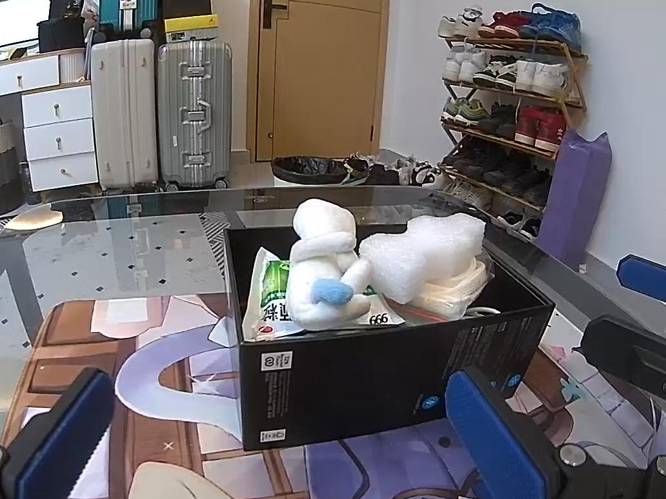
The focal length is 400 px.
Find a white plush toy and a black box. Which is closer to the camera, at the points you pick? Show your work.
White plush toy: at (322, 271), depth: about 19.3 cm
Black box: at (348, 375), depth: about 16.8 cm
Depths: 16.8 < 19.3
Closer to the camera: black box
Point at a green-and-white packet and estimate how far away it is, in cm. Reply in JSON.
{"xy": [275, 291], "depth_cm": 20.4}
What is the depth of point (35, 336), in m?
0.25
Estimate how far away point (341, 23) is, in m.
2.20
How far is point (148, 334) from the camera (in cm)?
26.8
